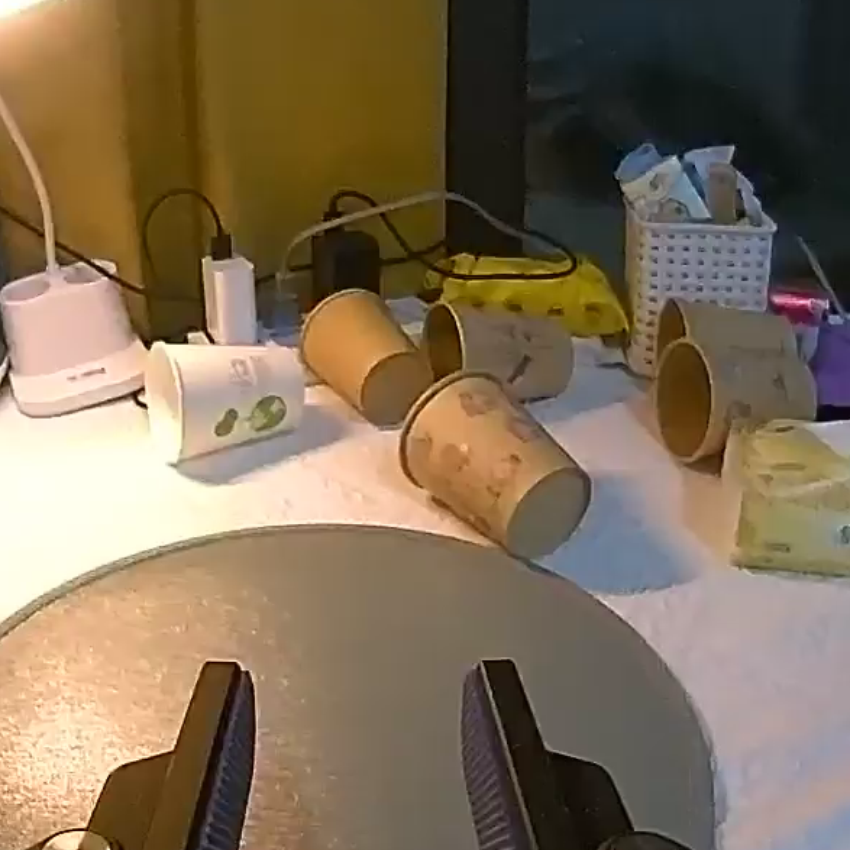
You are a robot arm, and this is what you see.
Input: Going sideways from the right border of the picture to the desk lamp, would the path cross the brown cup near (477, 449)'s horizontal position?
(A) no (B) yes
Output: (B)
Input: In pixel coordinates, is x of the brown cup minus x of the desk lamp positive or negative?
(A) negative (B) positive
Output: (B)
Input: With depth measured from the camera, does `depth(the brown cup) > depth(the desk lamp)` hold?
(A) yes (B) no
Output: (B)
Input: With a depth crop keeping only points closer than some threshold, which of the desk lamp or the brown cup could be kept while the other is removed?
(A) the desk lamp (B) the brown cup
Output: (B)
